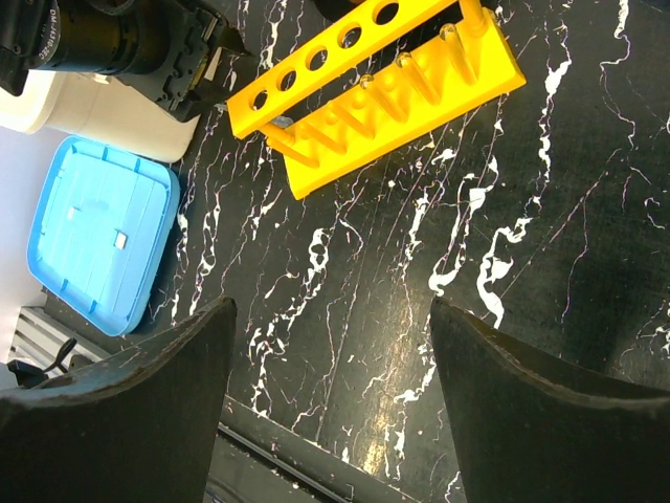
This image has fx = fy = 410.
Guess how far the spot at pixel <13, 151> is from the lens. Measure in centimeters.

65.7 cm.

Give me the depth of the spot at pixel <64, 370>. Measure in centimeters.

58.8 cm.

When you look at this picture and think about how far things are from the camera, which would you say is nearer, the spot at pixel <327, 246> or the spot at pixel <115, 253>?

The spot at pixel <327, 246>.

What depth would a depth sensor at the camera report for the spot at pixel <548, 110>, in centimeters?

32.0 cm.

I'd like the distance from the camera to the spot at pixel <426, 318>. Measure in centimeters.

34.8 cm.

